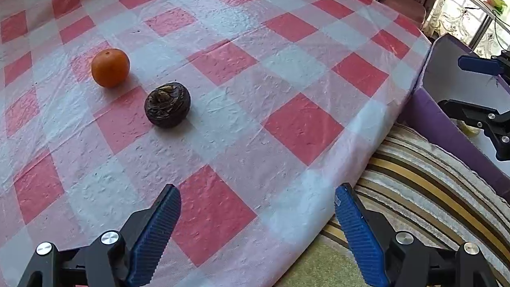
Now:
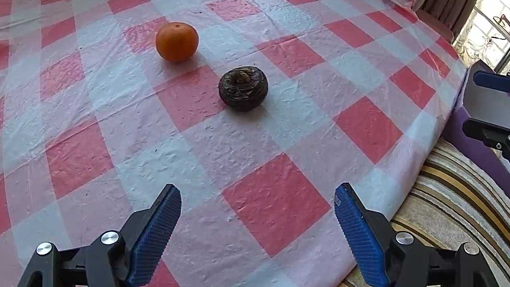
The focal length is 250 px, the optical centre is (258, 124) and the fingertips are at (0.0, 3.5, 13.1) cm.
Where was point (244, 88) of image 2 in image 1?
[164, 107]
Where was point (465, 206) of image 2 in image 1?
[419, 200]
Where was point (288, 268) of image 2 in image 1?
[213, 277]
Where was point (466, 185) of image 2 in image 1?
[423, 174]
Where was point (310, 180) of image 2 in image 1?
[233, 189]
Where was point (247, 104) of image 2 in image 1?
[169, 121]
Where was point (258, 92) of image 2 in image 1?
[178, 108]
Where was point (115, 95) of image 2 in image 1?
[63, 125]
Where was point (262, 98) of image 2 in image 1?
[184, 113]
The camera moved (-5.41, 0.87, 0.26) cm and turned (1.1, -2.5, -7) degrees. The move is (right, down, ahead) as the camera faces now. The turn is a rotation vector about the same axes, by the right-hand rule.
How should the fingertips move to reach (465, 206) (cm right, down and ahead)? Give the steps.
Match in image 1: (419, 200)
Lens distortion: too large to triangulate
Depth by eye ~ 15.6 cm
Right of the camera ~ 18.4 cm
Down from the camera ~ 7.3 cm
From the fingertips = (right, down, depth) - fingertips = (18.4, 7.3, 15.6) - (0.0, 3.5, 13.1) = (18.4, 3.8, 2.5) cm
Between the fingers? no
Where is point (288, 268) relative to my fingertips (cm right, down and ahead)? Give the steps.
Match in image 1: (213, 277)
Lens distortion: too large to triangulate
Depth by eye ~ 13.7 cm
Right of the camera ~ 1.9 cm
Down from the camera ~ 9.1 cm
From the fingertips = (right, down, depth) - fingertips = (1.9, 9.1, 13.7) - (0.0, 3.5, 13.1) = (1.9, 5.6, 0.6) cm
Between the fingers? no
